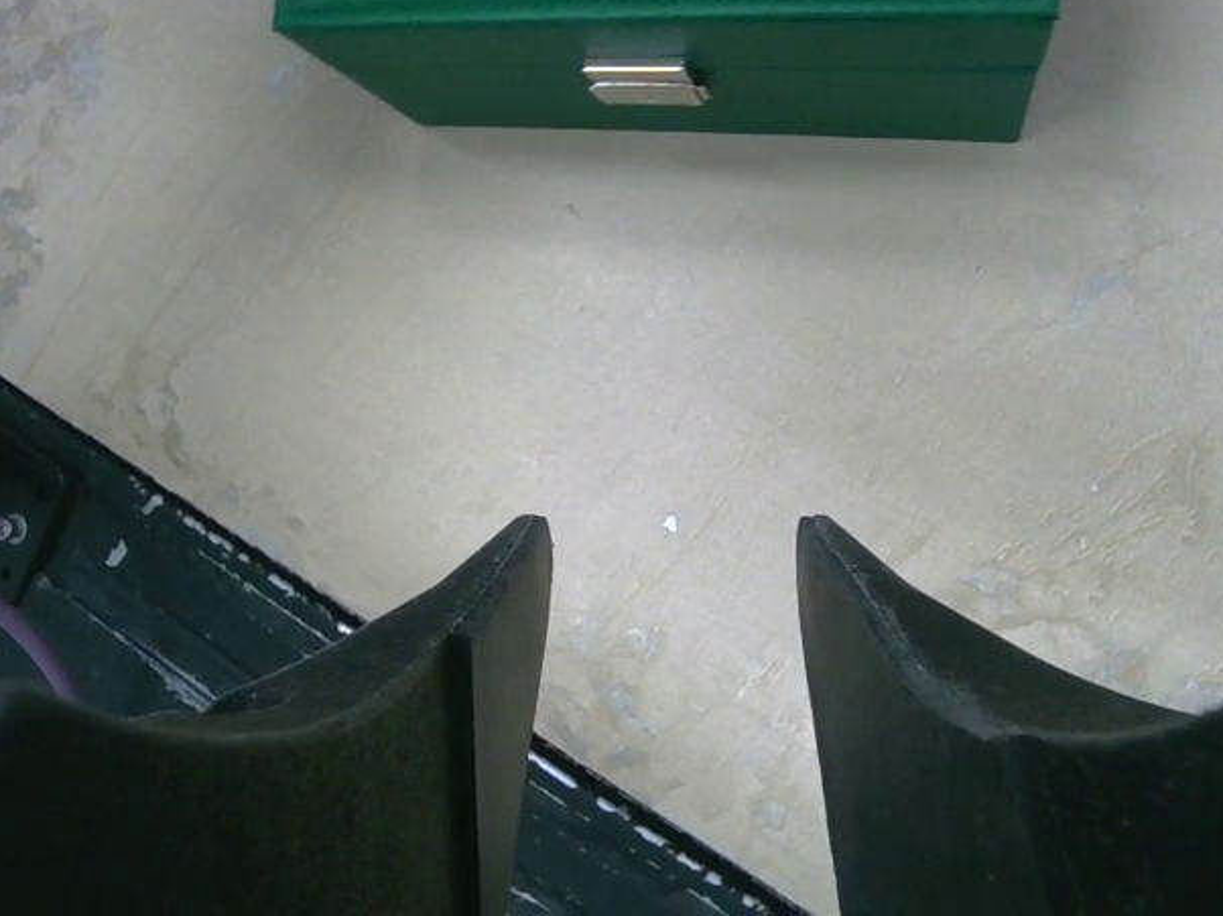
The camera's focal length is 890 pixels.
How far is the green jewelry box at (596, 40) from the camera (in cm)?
26.6
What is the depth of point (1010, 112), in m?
0.274
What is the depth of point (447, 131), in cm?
35.2
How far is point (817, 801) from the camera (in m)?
0.309
